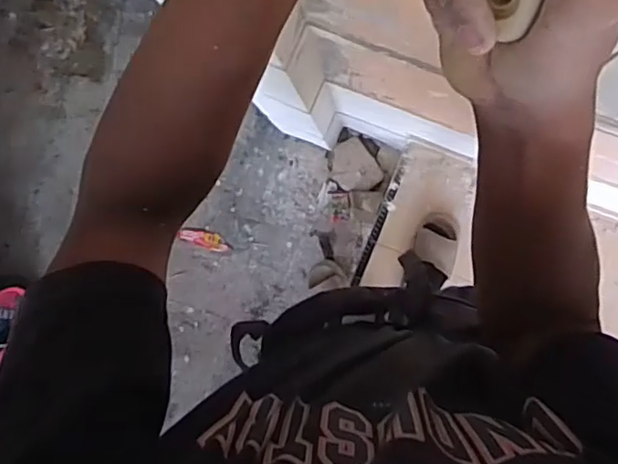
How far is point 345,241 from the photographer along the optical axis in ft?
6.08

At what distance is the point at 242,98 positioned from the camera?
0.30 metres

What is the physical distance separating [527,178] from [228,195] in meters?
1.63

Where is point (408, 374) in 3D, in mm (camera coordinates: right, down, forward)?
(67, 95, 410)

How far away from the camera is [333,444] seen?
30.1cm

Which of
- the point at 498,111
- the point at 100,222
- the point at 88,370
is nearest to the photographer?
the point at 498,111

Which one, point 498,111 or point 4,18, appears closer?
point 498,111

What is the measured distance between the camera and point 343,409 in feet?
1.11

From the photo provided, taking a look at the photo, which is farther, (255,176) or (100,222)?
(255,176)

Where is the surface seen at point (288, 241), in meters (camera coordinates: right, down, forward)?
(-0.065, 0.030, 1.884)

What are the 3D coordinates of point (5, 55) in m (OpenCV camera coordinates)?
(-0.972, -0.566, 1.962)

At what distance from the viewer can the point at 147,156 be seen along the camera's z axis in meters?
0.33

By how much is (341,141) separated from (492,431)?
153.8 cm

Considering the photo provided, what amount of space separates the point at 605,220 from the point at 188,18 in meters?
1.45

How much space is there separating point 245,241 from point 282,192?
0.20 metres

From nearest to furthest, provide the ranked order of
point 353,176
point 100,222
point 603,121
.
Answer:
point 100,222 < point 603,121 < point 353,176

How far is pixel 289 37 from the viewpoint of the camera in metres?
0.85

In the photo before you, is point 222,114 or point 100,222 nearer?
point 222,114

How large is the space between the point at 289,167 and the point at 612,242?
90.2 cm

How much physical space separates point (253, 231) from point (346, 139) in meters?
0.40

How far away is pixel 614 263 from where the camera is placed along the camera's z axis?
1522 millimetres

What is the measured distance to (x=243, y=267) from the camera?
6.291ft

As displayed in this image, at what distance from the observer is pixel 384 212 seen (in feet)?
5.15
